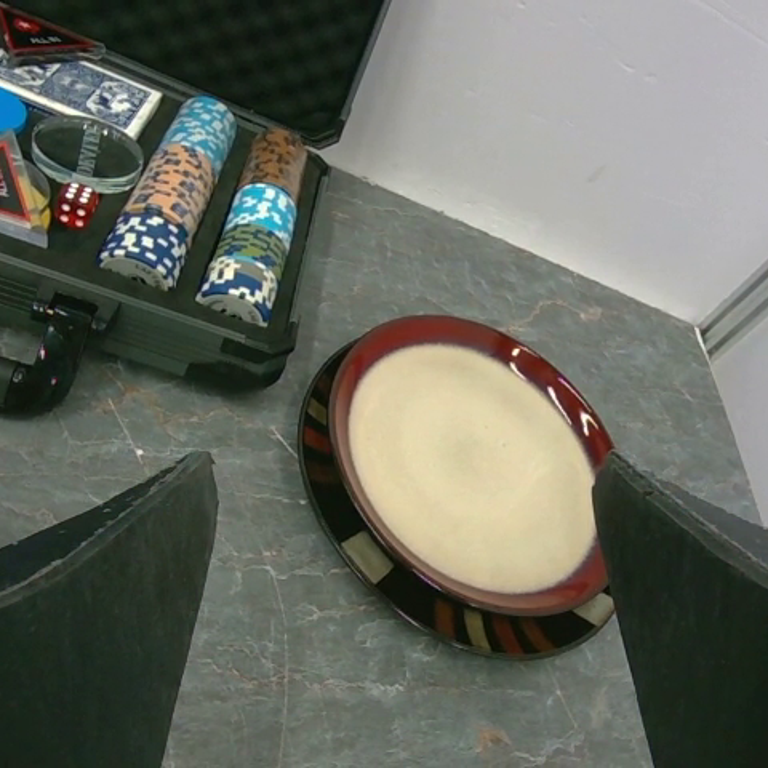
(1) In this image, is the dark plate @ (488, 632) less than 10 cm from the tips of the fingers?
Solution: No
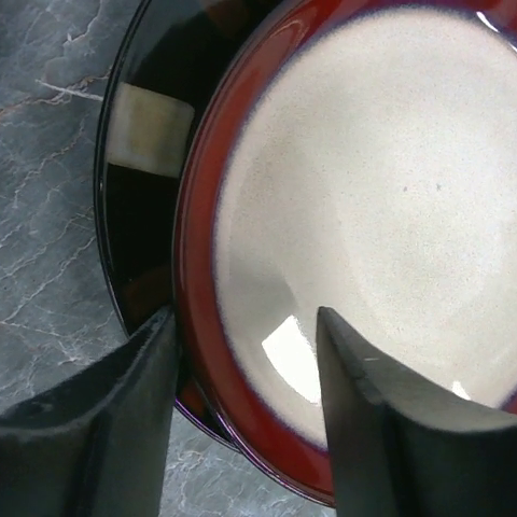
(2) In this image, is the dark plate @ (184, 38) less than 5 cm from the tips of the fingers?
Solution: No
